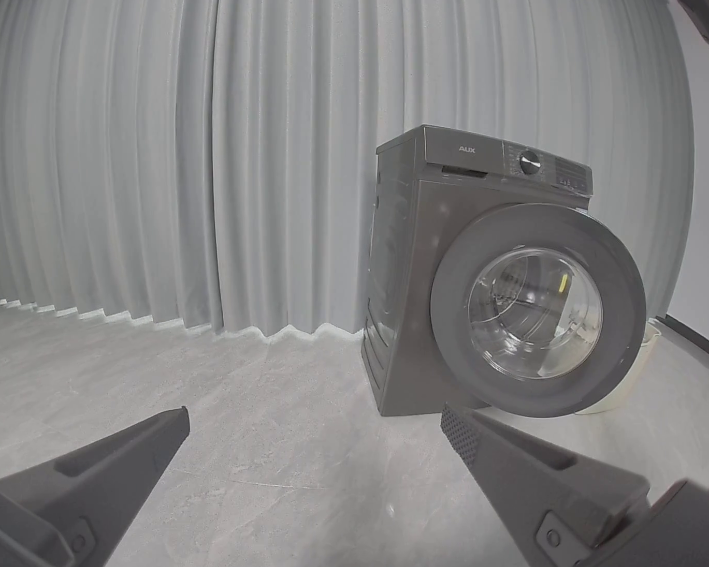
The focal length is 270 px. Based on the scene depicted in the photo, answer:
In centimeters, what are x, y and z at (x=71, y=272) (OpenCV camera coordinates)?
(-151.6, -5.1, 96.5)

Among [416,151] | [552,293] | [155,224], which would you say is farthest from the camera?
[155,224]

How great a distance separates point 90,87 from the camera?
2.273 feet

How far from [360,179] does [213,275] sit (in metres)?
0.749

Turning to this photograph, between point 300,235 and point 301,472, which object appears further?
point 300,235

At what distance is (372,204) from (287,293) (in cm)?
55.5

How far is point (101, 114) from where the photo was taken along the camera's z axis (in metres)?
0.758

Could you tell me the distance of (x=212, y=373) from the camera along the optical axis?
923mm

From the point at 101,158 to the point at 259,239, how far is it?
901 mm

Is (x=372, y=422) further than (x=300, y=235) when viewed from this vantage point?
No

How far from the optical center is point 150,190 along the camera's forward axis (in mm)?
928

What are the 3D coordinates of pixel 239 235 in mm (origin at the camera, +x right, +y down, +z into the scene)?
(-495, -211, 1083)

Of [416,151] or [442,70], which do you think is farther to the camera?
[442,70]

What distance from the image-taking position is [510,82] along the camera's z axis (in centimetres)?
97.3

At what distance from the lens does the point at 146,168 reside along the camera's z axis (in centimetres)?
88.9

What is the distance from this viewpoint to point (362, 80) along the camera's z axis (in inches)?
35.36

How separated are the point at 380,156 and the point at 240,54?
28.59 inches

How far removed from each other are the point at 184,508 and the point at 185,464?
13.4 centimetres

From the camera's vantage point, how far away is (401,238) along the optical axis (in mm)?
695

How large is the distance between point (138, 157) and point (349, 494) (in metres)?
1.445

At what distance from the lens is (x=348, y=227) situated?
3.674ft

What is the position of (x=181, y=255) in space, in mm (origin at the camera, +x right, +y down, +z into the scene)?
(-754, -124, 1026)

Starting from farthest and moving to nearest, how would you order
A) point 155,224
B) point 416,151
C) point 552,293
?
point 155,224 → point 552,293 → point 416,151
